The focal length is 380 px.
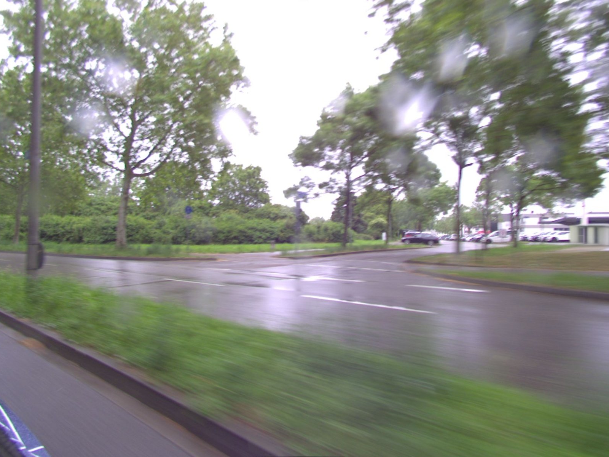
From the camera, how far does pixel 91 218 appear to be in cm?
4932

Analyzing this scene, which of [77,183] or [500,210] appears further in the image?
[500,210]

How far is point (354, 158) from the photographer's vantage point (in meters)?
28.5

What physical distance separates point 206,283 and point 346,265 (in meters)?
7.30

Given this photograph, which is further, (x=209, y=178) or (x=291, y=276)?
(x=209, y=178)

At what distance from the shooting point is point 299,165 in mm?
28140

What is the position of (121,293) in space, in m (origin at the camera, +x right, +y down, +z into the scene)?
(-11.24, 3.88, 23.36)

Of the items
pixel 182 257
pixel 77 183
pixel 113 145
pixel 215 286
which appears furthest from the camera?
pixel 77 183

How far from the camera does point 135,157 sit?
893 inches

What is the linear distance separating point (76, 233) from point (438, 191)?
47.8m

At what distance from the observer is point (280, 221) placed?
1718 inches

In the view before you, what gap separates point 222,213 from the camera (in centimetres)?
5289

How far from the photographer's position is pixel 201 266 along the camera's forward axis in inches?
679

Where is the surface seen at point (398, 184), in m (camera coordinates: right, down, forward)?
(7.93, -3.62, 32.01)

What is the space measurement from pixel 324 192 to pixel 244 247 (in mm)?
8828

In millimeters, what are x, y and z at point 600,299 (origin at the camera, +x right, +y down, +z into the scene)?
(5826, 1367, 7458)

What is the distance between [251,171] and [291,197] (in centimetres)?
2709

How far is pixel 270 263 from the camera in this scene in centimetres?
1874

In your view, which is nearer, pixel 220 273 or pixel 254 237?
pixel 220 273

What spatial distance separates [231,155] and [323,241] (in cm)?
1842

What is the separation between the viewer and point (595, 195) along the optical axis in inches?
1029

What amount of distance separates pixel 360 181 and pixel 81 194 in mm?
24169

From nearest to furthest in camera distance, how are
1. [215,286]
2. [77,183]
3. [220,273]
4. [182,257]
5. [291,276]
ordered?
[215,286] → [291,276] → [220,273] → [182,257] → [77,183]
